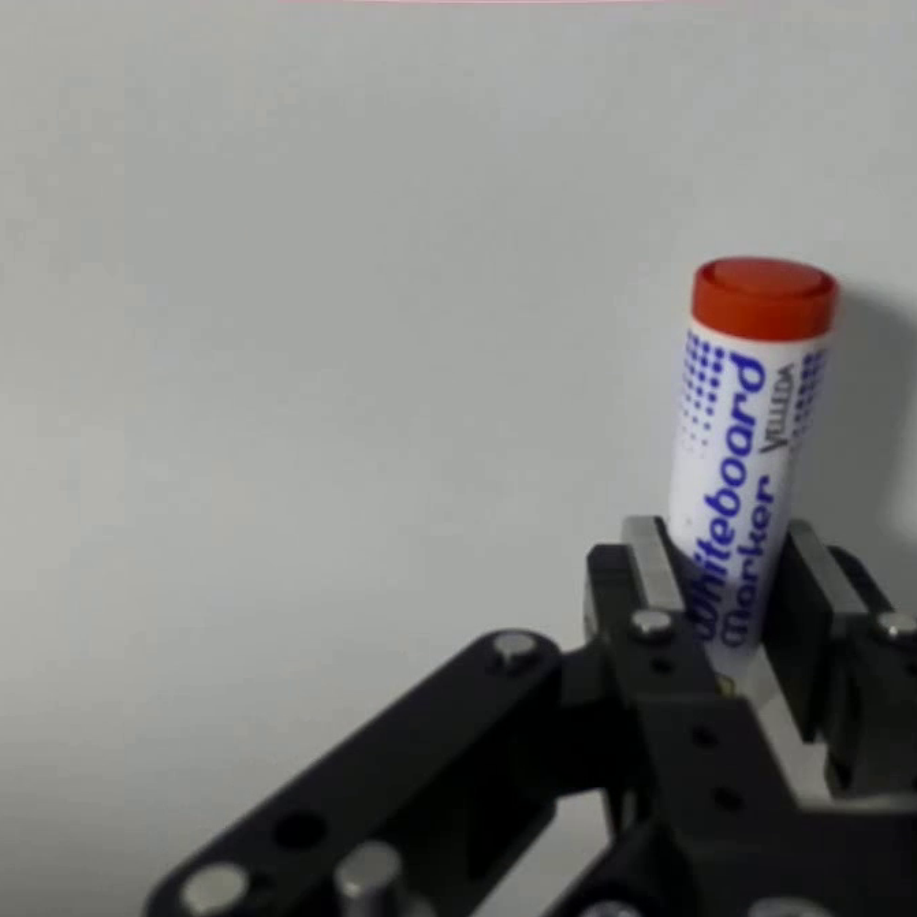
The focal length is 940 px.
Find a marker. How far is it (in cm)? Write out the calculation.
Pixel: (744, 451)
Endpoints: (673, 455), (792, 472)
Size in pixels = √((792 − 673)² + (472 − 455)²) = 120 px
Physical size ≈ 1.8 cm
Depth = focal length × physical size / size in pixels = 940 × 1.8 / 120 = 14.1 cm
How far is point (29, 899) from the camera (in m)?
0.27
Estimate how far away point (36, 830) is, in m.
0.25
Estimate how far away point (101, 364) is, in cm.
16.9
